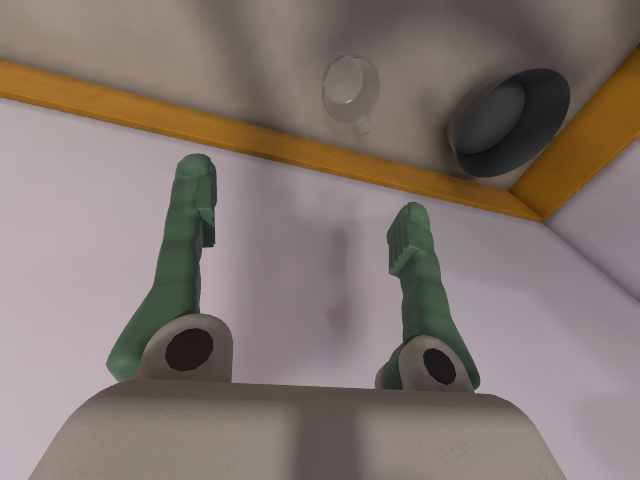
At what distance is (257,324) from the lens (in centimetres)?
24.7

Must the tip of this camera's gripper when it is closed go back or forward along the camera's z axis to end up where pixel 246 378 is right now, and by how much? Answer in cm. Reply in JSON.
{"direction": "forward", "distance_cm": 7.5}

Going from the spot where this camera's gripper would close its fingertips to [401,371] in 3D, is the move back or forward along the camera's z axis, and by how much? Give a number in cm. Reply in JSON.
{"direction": "back", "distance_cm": 6.8}

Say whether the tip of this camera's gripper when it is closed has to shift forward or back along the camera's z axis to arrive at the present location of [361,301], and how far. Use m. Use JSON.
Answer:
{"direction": "forward", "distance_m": 0.172}

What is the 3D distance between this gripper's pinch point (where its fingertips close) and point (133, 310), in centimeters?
21.8

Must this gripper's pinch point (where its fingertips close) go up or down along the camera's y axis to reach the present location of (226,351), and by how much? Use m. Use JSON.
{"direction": "down", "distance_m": 0.048}

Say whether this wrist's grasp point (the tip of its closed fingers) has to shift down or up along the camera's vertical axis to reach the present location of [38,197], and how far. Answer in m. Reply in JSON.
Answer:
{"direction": "up", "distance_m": 0.031}

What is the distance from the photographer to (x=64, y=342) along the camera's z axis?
0.19 m

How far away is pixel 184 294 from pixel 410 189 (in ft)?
2.06

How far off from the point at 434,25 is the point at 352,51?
0.18 metres

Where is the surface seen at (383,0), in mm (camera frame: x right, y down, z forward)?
(134, -504, 491)

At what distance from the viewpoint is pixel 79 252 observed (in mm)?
255

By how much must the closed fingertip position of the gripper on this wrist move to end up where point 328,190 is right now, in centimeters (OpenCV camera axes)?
(2.3, -8.5, 37.3)

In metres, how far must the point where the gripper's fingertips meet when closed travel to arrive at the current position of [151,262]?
0.24

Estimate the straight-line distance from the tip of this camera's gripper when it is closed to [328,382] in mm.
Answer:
183

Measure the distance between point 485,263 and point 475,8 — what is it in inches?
21.62

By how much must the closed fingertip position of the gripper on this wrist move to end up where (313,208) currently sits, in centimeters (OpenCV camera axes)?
(-0.8, -3.7, 30.6)

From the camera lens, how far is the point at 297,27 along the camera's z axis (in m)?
0.51

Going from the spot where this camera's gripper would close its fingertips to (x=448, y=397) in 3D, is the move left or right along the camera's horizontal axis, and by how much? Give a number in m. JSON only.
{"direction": "right", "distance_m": 0.032}

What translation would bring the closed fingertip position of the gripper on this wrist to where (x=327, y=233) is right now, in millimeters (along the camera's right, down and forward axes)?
(17, 11, 260)
